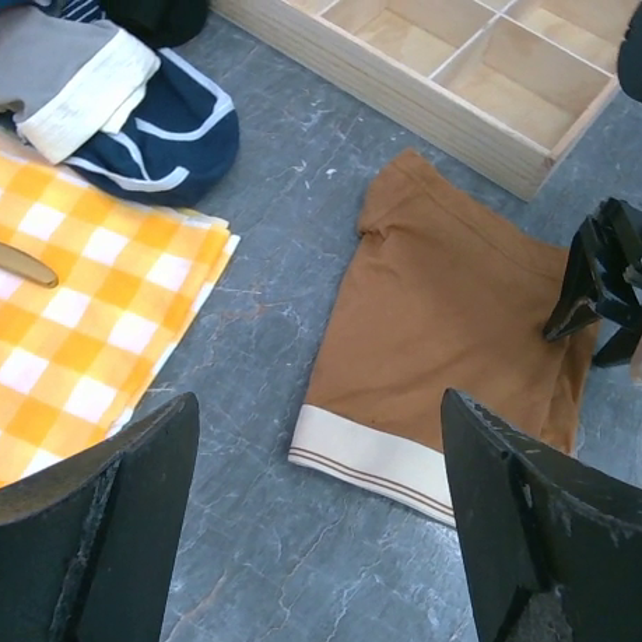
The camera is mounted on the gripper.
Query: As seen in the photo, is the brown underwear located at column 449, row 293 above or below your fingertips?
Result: above
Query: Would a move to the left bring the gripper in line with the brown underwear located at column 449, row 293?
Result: no
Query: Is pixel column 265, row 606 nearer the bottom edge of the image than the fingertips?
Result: yes
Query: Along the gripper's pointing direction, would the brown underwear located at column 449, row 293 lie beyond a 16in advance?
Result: no
